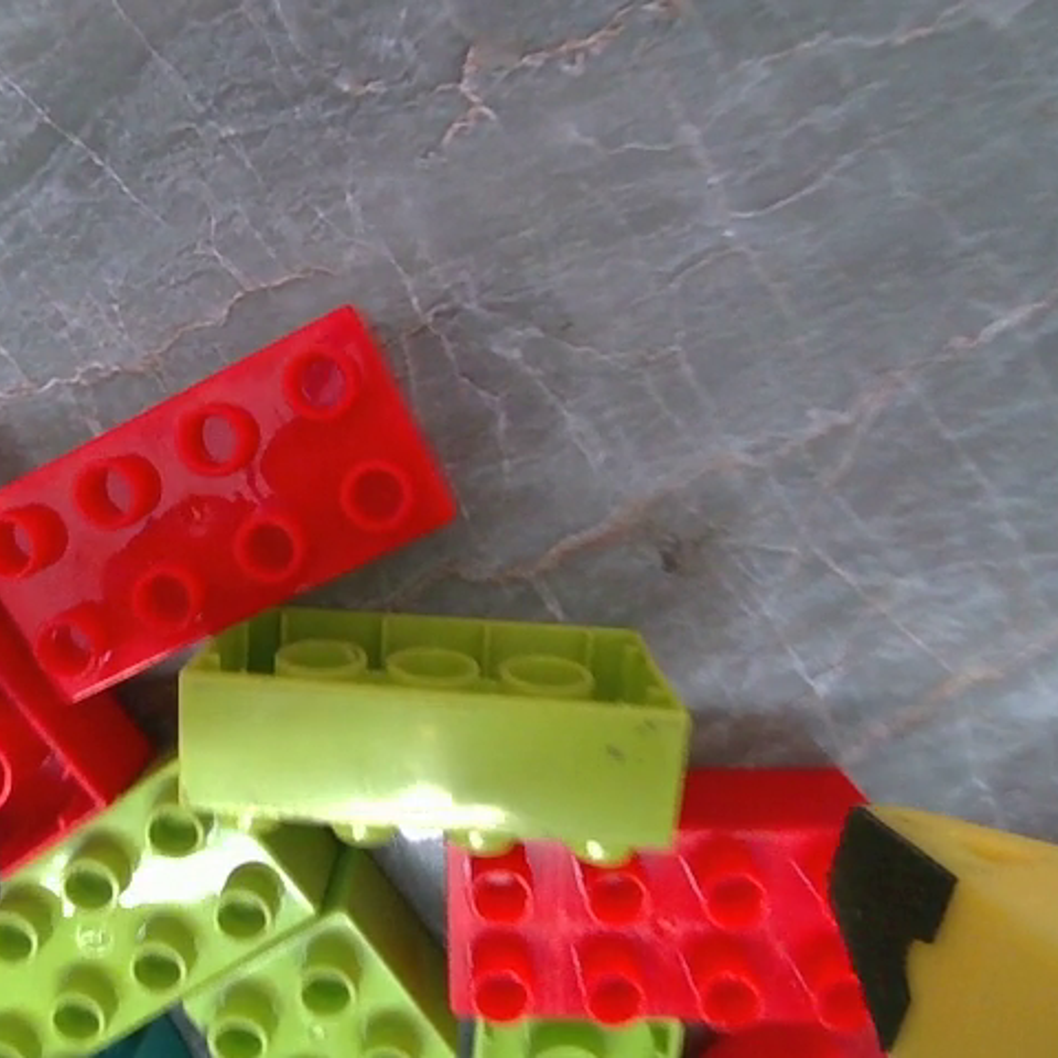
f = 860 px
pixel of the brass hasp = not visible
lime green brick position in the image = 433,728
